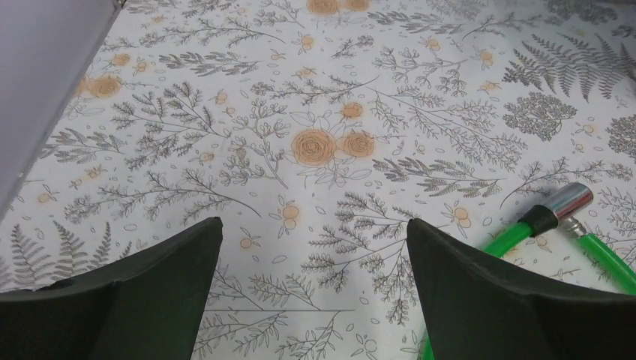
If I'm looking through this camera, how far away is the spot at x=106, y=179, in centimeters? The distance from the camera to the spot at x=106, y=179 is 27.5 cm.
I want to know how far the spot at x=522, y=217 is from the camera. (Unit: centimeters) The spot at x=522, y=217 appears at a camera distance of 25.0 cm.
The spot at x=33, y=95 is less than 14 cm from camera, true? no
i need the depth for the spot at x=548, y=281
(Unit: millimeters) In this image, the depth of the spot at x=548, y=281 is roughly 79 mm.
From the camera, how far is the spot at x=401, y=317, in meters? The distance from the camera to the spot at x=401, y=317 is 0.226 m.
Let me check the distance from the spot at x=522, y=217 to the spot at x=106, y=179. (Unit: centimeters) A straight line from the spot at x=522, y=217 to the spot at x=106, y=179 would be 34.4 cm long.
